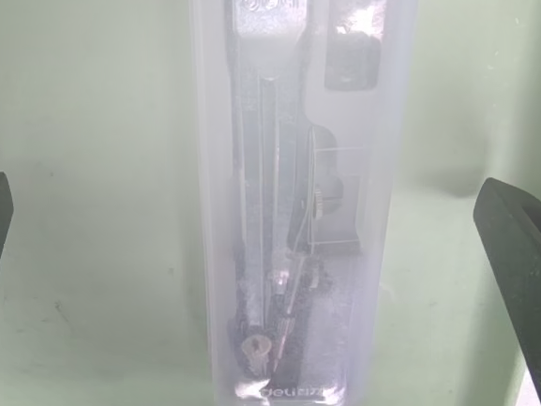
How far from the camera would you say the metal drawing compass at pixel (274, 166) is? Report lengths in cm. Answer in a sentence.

By my estimate, the metal drawing compass at pixel (274, 166) is 11.7 centimeters from the camera.

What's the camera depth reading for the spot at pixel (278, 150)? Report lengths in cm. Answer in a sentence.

Looking through the camera, the spot at pixel (278, 150) is about 11.5 centimeters away.

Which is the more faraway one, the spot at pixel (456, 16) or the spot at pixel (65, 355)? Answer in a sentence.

Looking at the spot at pixel (456, 16) and the spot at pixel (65, 355), the one further back is the spot at pixel (65, 355).

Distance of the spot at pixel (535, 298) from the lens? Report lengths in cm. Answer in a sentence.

From the lens, the spot at pixel (535, 298) is about 10.1 centimeters away.

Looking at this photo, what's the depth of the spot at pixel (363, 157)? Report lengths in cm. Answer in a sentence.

Along the camera's viewing axis, the spot at pixel (363, 157) is 11.8 centimeters out.

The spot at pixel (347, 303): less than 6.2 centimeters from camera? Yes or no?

No

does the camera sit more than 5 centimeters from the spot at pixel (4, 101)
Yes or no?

Yes

